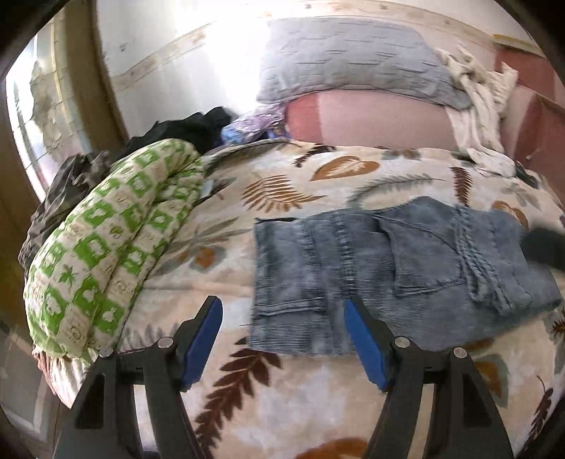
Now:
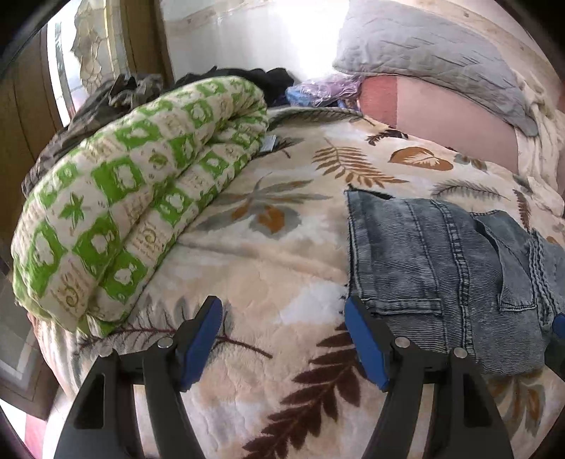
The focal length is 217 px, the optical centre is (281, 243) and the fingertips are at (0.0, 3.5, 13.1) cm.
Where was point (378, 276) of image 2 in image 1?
[271, 288]
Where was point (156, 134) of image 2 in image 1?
[111, 211]
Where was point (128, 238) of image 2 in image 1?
[106, 290]
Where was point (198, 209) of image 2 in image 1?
[155, 259]
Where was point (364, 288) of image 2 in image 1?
[257, 298]
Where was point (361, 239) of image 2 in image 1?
[262, 262]
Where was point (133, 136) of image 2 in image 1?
[95, 216]
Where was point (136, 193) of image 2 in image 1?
[105, 258]
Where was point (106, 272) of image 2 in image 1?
[96, 315]
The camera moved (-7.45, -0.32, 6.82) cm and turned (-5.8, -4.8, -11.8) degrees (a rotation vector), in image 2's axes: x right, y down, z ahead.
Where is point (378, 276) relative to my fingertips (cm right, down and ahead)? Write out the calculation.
Same point in image 1: (271, 288)
Lens distortion: too large to triangulate
Estimated depth ≈ 15.4 cm
Right of the camera ≈ 7.5 cm
Down from the camera ≈ 2.6 cm
From the fingertips = (right, down, depth) - fingertips = (7.5, 2.6, 15.4) - (0.0, 3.5, 13.1) = (7.5, -0.9, 2.3) cm
Would closing now pinch that exact spot? no
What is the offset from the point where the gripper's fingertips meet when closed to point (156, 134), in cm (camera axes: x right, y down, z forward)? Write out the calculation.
Same point in image 1: (111, 211)
Lens distortion: too large to triangulate
Estimated depth ≈ 17.5 cm
Right of the camera ≈ -12.8 cm
Down from the camera ≈ -11.2 cm
From the fingertips = (right, down, depth) - fingertips = (-12.8, -11.2, 17.5) - (0.0, 3.5, 13.1) = (-12.8, -14.7, 4.4) cm
Would closing now pinch that exact spot? no
